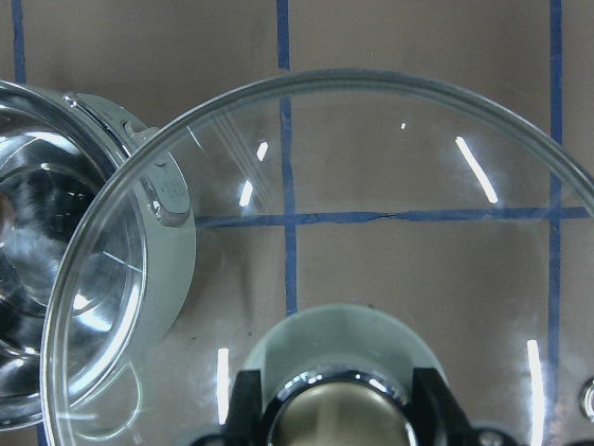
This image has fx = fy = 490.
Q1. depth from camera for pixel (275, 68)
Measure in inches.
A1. about 17.0 in

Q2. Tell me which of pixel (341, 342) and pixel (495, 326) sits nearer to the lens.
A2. pixel (341, 342)

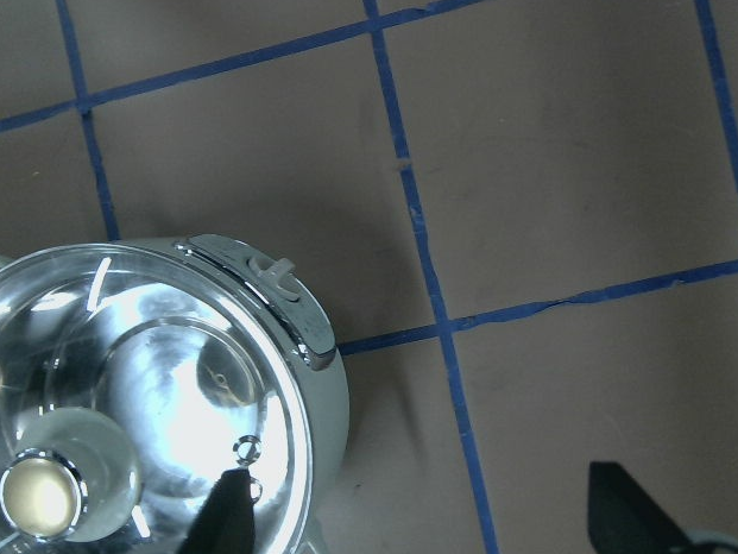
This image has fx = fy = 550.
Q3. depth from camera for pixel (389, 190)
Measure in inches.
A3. about 16.6 in

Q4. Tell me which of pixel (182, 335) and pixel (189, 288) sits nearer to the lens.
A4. pixel (189, 288)

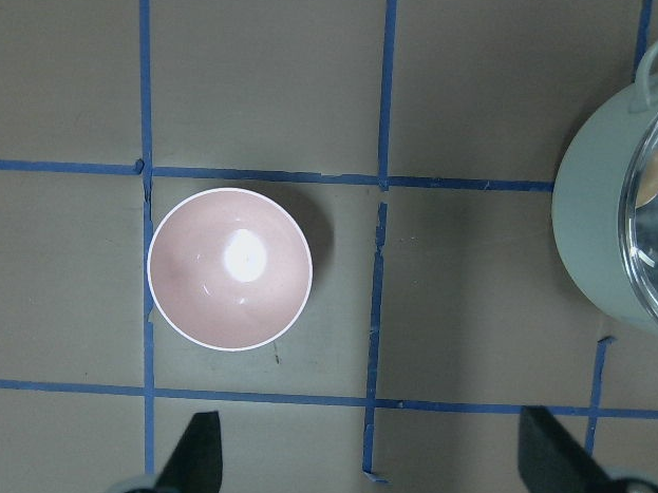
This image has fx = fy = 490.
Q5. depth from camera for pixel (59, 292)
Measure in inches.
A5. about 20.5 in

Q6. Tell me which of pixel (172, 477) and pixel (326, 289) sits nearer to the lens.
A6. pixel (172, 477)

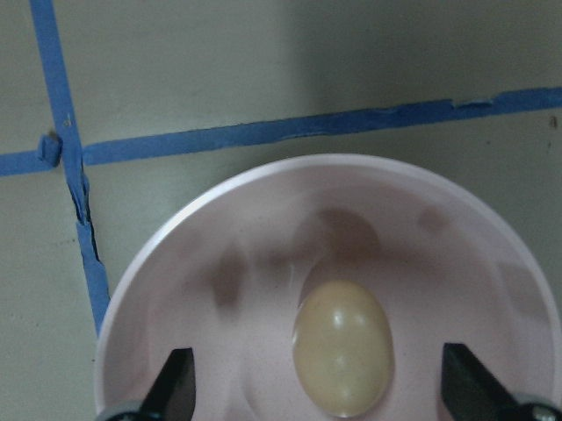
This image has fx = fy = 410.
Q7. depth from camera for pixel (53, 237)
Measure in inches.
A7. about 7.5 in

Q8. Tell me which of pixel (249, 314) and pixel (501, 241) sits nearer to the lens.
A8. pixel (501, 241)

